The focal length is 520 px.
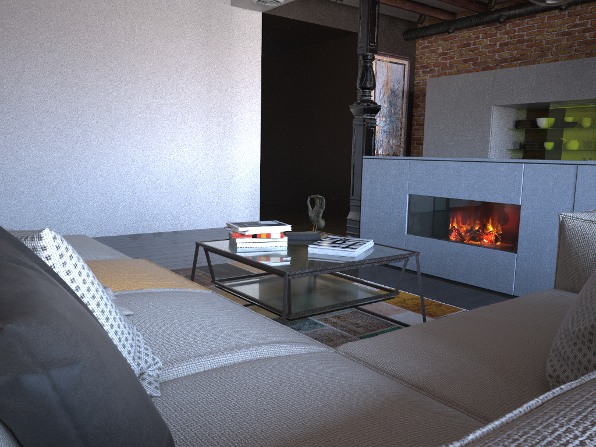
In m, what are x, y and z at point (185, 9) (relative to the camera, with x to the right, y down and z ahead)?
(-1.15, -2.23, 5.29)

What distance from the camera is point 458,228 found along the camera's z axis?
11.4 ft

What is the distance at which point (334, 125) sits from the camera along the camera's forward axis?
722 centimetres

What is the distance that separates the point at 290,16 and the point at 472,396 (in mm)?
5767

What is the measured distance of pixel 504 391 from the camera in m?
1.04

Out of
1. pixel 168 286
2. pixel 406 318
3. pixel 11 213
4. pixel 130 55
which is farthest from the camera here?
pixel 130 55

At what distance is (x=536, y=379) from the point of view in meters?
1.08

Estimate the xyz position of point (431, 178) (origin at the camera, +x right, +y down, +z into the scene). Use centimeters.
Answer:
(93, -33, 360)

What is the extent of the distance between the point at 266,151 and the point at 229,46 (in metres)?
3.10

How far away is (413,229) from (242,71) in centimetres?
302

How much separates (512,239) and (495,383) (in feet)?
7.53

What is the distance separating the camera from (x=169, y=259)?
13.4 ft

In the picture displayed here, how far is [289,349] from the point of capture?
1.23 m

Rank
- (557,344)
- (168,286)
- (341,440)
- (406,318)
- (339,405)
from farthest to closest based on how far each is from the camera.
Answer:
(406,318)
(168,286)
(557,344)
(339,405)
(341,440)

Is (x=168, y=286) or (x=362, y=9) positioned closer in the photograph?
(x=168, y=286)

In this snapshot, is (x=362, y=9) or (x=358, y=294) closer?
(x=358, y=294)

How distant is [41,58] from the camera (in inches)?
179

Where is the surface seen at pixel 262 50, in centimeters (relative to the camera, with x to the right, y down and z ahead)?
(-54, -273, 798)

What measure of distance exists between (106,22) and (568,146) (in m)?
4.79

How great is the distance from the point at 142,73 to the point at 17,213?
1777mm

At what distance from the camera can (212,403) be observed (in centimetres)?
89

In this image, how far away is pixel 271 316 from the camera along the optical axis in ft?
8.74
